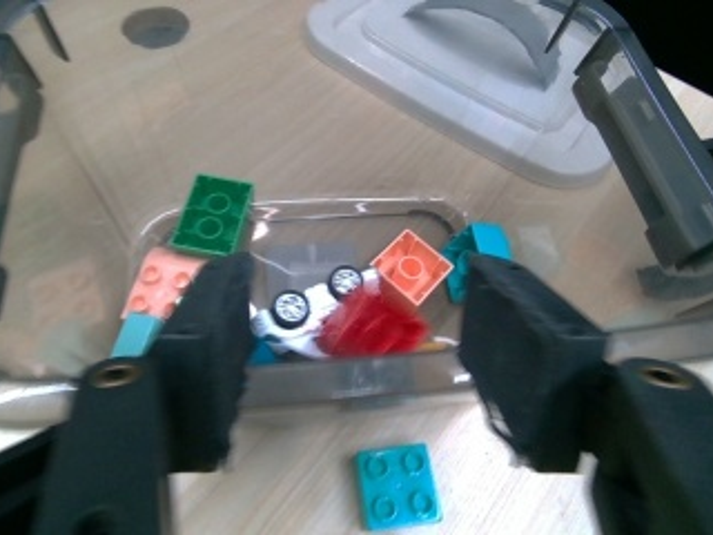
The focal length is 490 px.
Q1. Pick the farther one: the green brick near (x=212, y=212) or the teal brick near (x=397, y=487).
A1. the green brick

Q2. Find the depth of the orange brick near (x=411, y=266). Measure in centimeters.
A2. 25.4 cm

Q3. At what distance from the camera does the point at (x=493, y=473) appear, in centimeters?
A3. 23.5 cm

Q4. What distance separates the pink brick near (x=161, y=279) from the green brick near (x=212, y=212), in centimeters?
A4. 4.5 cm

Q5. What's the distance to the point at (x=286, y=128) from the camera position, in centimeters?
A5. 32.1 cm

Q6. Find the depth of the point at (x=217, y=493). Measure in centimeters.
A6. 21.3 cm

